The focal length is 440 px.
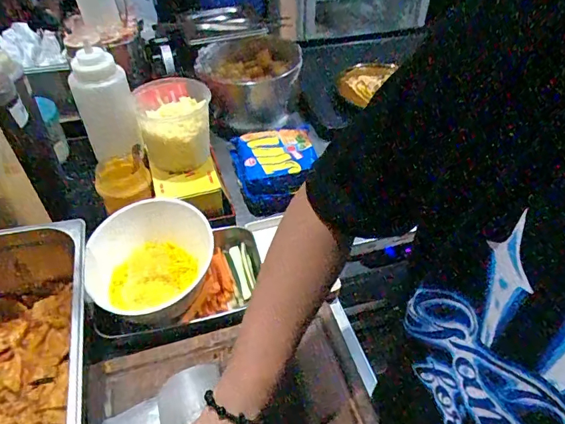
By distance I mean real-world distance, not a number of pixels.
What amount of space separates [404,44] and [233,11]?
1.359 ft

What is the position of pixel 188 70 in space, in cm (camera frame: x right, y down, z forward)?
(-22.2, -33.3, 104.1)

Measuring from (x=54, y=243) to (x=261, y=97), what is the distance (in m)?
0.468

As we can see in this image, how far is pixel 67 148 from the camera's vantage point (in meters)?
0.802

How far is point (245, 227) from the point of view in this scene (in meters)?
0.705

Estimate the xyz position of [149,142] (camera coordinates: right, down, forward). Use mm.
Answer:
(-189, -98, 627)

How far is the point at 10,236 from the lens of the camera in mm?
528

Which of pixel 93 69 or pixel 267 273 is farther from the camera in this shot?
pixel 93 69

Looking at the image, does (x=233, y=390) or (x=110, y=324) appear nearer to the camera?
(x=233, y=390)

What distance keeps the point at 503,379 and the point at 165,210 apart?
1.572ft

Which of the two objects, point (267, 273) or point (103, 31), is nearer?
point (267, 273)

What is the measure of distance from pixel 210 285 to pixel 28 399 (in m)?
0.250

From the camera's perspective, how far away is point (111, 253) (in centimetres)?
61.1

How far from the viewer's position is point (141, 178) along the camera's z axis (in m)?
0.627

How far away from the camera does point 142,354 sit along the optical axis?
0.533 metres

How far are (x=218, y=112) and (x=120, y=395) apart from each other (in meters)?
0.522

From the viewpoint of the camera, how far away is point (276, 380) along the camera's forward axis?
38.6 cm

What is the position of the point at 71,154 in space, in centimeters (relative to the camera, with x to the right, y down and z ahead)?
(-38.9, -10.7, 81.3)

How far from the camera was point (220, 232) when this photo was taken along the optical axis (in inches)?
26.40

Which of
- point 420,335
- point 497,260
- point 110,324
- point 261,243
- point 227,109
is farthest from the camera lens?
point 227,109

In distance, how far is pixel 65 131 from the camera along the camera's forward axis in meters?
0.843

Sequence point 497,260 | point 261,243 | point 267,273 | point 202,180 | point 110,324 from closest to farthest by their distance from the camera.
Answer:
point 497,260 → point 267,273 → point 110,324 → point 202,180 → point 261,243

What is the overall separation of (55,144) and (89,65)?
246 millimetres
